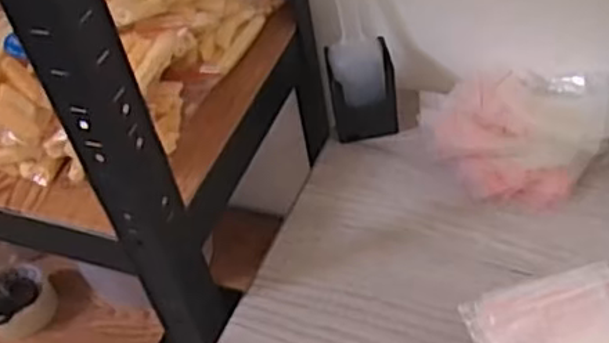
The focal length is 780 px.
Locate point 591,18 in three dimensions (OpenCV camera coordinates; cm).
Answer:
(26.4, -14.0, 69.9)

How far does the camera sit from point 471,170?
0.701m

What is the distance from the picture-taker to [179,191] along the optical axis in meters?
0.610

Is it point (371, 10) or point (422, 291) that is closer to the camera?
point (422, 291)

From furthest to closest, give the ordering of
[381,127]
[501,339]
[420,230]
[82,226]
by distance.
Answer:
[381,127] → [420,230] → [82,226] → [501,339]

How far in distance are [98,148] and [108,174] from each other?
2.4 centimetres

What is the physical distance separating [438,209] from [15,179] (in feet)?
1.208

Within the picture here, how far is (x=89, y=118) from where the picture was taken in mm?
509

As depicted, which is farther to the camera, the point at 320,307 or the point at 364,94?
the point at 364,94

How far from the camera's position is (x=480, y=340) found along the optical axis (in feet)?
1.861

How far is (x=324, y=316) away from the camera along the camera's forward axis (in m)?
0.648

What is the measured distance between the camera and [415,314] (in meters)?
0.639

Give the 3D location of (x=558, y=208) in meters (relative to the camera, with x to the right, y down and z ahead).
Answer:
(0.226, 0.033, 0.685)

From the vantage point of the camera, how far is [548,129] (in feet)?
2.240

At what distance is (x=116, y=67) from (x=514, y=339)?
33.3 cm

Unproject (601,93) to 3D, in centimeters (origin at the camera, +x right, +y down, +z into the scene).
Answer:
(28.0, -7.4, 71.9)

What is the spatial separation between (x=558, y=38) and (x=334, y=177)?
24.9 centimetres

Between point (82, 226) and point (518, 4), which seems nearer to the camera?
point (82, 226)

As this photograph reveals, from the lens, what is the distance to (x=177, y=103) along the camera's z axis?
68.6cm

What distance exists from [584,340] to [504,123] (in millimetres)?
224

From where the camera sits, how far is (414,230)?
69.6cm

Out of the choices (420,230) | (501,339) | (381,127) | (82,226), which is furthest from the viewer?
(381,127)

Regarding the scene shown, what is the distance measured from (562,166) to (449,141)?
102 mm
